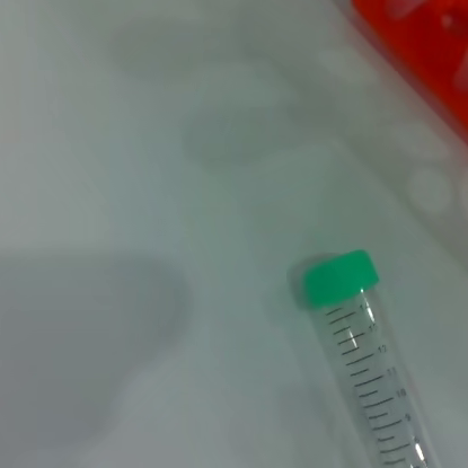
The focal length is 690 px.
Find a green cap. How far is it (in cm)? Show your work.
Location: (340, 276)
Edges: (305, 292), (373, 265)
Size in pixels = sqrt((373 - 305)^2 + (292 - 265)^2) = 73 px
Real size: about 2.0 cm
Depth = focal length * real size / size in pixels = 690 * 2.0 / 73 = 18.9 cm
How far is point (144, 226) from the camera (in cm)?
18.7
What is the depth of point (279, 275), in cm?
19.5
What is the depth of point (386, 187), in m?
0.22
